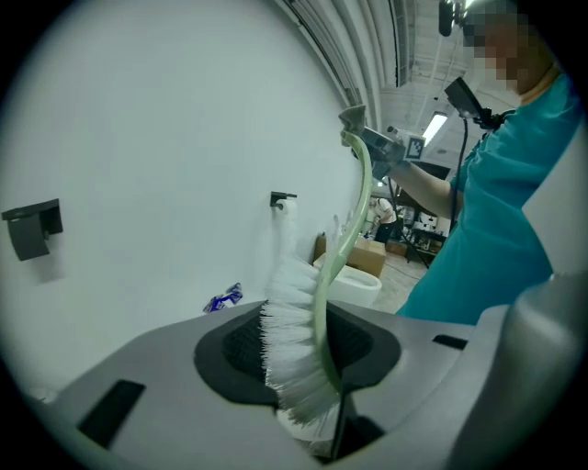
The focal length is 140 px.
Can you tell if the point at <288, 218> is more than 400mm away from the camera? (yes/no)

yes

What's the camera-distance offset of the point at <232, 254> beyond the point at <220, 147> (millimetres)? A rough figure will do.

203

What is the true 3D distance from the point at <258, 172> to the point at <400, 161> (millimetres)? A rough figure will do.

687

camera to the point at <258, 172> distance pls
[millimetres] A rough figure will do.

741

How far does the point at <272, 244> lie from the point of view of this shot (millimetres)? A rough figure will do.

998

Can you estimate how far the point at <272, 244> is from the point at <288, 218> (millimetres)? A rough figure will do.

242

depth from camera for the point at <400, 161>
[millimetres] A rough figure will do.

256

